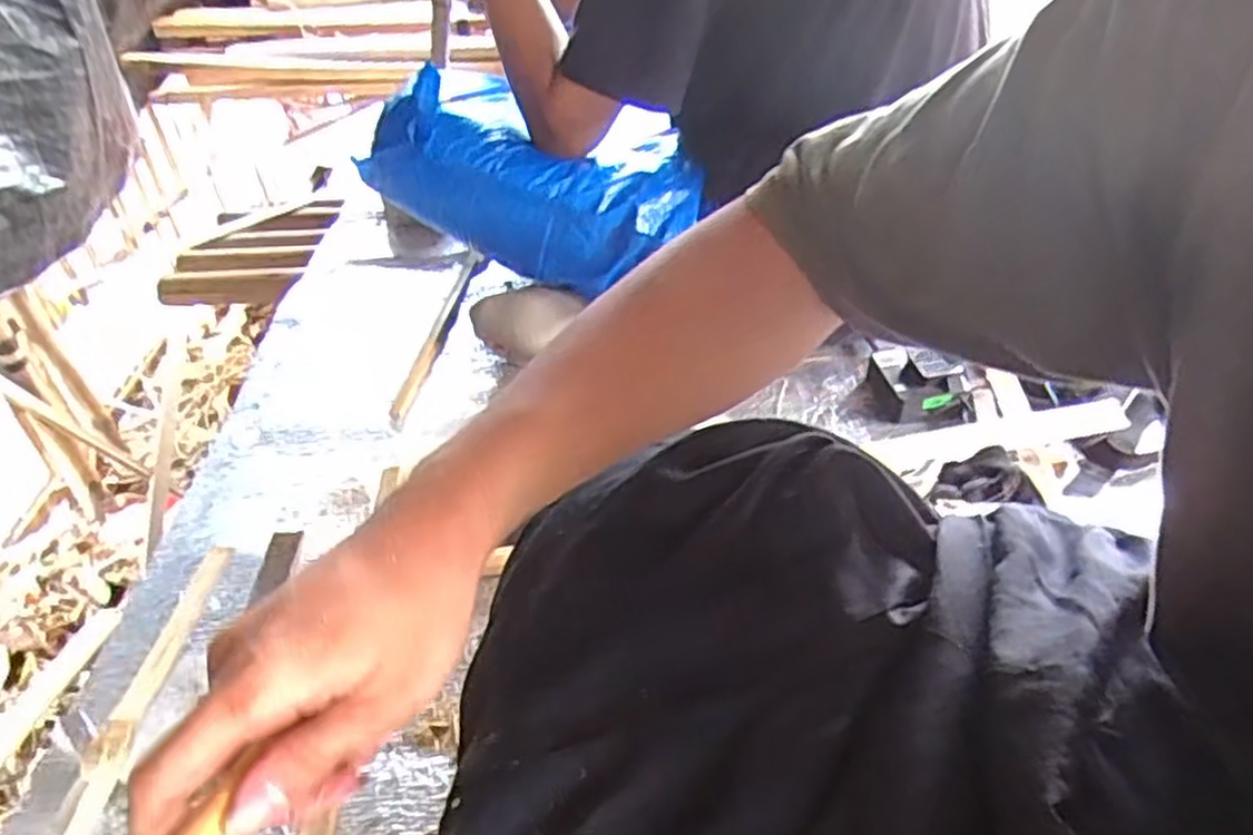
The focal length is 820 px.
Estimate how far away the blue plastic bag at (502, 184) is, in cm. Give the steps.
Opposite edges: (374, 130), (689, 227)
Real span: about 33.9 cm
Span in pixels = sqrt((689 - 374)^2 + (227 - 130)^2) = 330 px
Depth = focal length * real span / span in pixels = 820 * 33.9 / 330 = 84.2 cm
